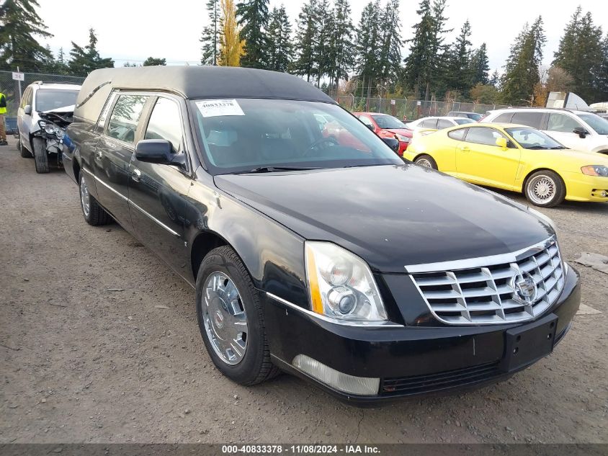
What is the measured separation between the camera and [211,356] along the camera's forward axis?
285 cm

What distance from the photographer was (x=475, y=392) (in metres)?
2.74

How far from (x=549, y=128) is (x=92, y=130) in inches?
424

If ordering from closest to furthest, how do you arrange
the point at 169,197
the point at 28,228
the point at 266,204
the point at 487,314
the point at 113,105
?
the point at 487,314
the point at 266,204
the point at 169,197
the point at 113,105
the point at 28,228

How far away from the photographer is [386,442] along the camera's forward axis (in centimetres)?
230

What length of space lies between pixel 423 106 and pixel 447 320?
38.1 metres

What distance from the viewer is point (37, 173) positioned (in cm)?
946

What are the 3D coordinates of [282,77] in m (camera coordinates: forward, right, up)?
(4.16, -0.19, 1.35)

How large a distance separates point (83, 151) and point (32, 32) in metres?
45.1

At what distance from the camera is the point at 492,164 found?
8.70 m

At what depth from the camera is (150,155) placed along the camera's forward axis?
3073 millimetres

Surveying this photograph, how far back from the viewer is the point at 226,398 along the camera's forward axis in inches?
102

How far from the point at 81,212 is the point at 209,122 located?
4026 mm

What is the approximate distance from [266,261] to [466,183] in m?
1.82

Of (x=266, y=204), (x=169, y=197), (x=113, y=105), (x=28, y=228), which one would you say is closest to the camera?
(x=266, y=204)

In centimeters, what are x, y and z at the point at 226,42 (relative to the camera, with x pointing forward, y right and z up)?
(4485, -750, 1793)

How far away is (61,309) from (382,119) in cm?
1313

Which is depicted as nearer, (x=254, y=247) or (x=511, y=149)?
(x=254, y=247)

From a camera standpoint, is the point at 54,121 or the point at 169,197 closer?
the point at 169,197

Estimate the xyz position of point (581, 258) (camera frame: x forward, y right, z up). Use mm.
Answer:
(5240, 3143, -342)

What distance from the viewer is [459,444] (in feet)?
7.55

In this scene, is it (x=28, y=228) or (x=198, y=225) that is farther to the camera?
(x=28, y=228)

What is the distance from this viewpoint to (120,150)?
4095 mm
